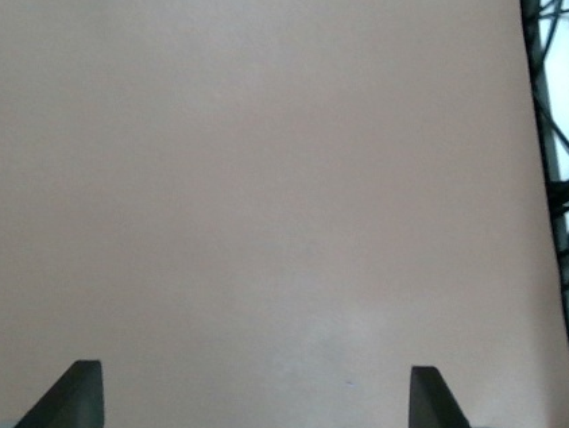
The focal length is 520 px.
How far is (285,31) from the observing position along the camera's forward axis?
42.1cm

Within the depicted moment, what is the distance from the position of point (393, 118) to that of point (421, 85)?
1.43 inches

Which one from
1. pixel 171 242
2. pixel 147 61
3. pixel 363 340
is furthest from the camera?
pixel 363 340

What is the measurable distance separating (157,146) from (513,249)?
1.071 feet

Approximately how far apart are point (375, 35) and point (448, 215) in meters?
0.168

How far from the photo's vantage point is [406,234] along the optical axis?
0.460 m

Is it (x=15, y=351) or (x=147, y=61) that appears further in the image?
(x=15, y=351)

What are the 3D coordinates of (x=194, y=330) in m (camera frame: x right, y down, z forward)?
(-0.078, 0.101, 0.459)

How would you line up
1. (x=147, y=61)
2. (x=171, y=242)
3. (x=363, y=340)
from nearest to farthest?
(x=147, y=61) < (x=171, y=242) < (x=363, y=340)

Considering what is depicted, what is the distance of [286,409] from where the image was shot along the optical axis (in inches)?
18.88

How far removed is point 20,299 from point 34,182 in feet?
0.326

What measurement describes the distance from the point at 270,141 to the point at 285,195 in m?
0.047

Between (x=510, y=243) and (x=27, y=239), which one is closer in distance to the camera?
(x=27, y=239)

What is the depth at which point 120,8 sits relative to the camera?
1.338 feet

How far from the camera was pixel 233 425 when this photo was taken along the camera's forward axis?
0.478m

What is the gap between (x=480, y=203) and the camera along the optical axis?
1.513ft

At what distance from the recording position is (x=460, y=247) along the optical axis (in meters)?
0.467

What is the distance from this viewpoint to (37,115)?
0.416 metres

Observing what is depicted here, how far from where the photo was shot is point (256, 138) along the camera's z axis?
0.435 meters

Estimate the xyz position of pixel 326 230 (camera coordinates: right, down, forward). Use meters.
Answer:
(0.037, 0.014, 0.453)

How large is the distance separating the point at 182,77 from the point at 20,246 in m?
0.193

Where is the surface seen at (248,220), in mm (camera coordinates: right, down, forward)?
(-30, 5, 446)
